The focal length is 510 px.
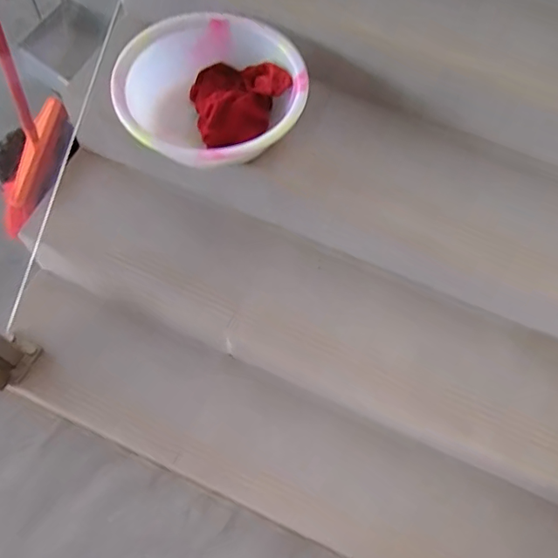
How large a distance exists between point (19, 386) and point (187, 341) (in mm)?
383

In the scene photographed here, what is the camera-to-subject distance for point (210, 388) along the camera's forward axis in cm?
107.9

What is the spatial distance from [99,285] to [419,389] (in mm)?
742

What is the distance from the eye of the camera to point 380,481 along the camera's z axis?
1.082 metres

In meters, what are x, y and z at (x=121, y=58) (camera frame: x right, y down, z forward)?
(-0.299, -0.420, 0.970)

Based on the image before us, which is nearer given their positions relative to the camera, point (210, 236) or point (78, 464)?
point (210, 236)

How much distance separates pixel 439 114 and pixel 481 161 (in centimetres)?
14.2

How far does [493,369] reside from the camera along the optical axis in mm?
1087

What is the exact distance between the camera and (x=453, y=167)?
1.163 metres

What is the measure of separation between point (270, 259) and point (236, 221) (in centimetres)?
10.9

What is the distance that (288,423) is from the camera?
1100 mm

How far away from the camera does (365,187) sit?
1.134 metres

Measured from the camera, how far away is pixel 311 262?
3.647 ft

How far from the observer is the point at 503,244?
1182 millimetres

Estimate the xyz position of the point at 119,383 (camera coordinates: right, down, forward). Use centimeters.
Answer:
(-35.4, 23.2, 111.2)

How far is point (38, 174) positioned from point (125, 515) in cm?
82.7

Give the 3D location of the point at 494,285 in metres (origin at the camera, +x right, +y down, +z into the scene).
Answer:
(0.495, 0.017, 1.188)

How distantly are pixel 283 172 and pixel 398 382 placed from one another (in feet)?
1.692

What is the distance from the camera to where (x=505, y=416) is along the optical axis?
1059 millimetres
